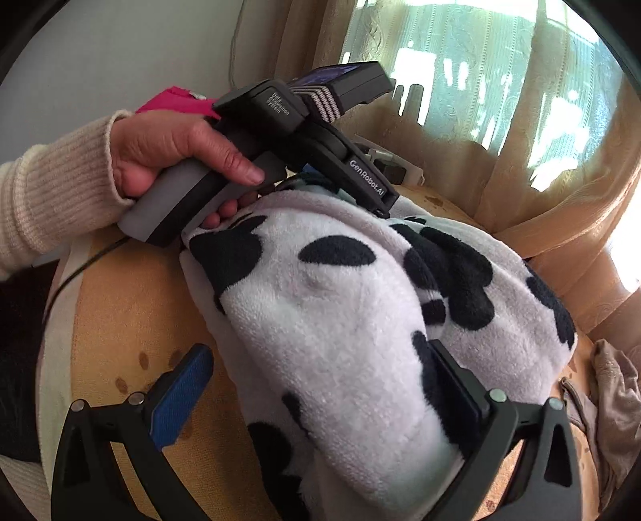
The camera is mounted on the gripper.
Along the optical axis, the spot at column 432, row 85 is offset behind the spot at column 328, row 168 by 244 mm.
The spot at column 400, row 130 and the spot at column 432, row 85 are 166 mm apart.
The depth of the spot at column 247, row 141 is 130 mm.
As for the spot at column 227, row 107 and the spot at column 400, row 130, the farther away is the spot at column 400, row 130.
The image puts the spot at column 233, row 77 at a depth of 768 mm.
